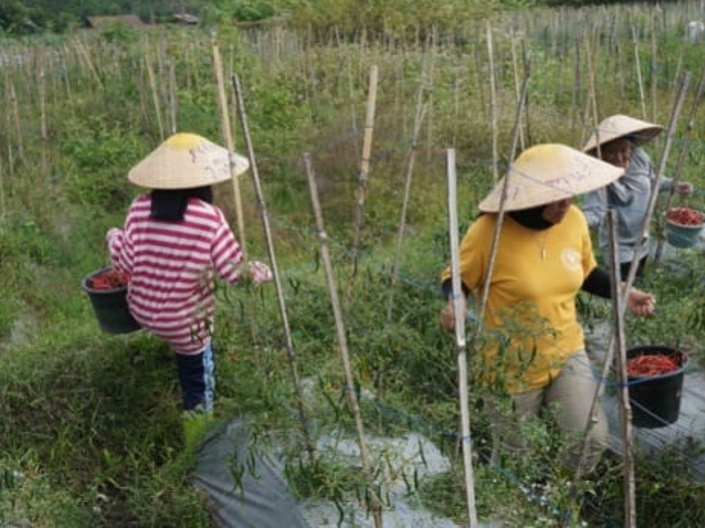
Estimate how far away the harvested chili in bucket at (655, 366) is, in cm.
264.6
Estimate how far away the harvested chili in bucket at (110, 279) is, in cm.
316.0
